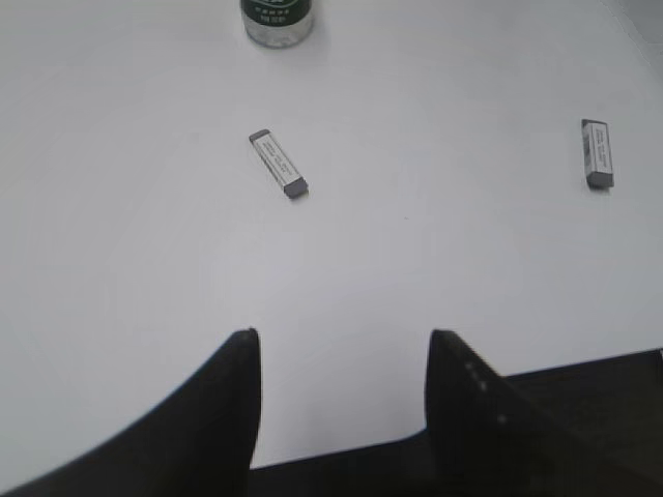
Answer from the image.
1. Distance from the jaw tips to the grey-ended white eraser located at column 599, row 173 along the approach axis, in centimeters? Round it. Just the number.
27
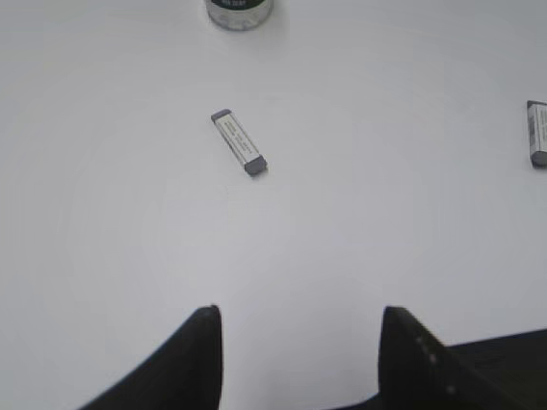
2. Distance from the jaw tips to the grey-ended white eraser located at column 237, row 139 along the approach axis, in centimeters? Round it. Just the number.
26
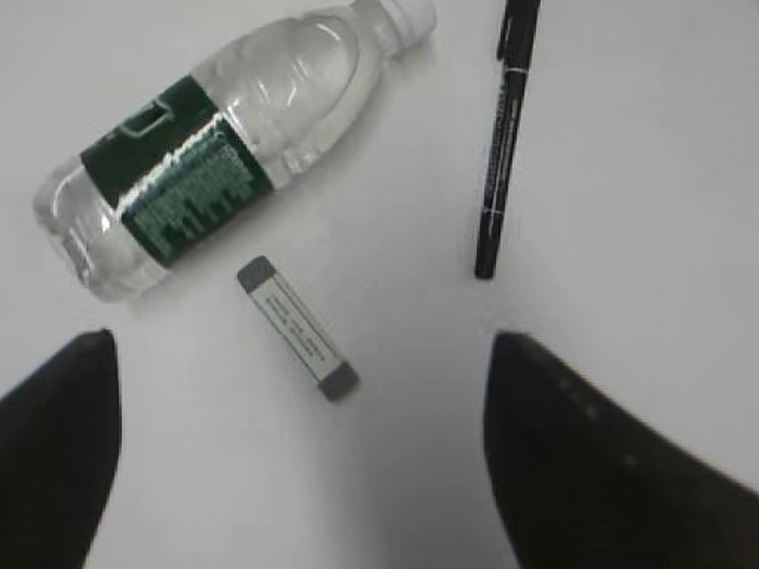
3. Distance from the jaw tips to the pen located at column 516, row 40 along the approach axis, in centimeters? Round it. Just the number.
22
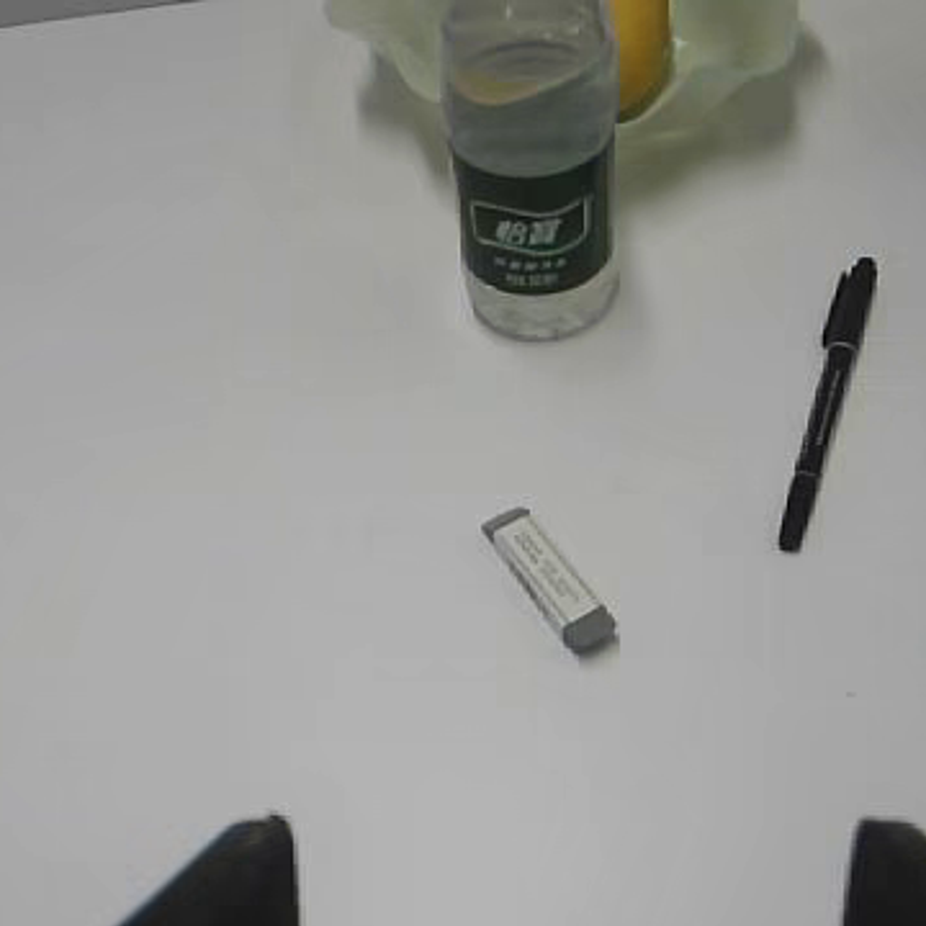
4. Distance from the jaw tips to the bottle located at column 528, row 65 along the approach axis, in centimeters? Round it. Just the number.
33
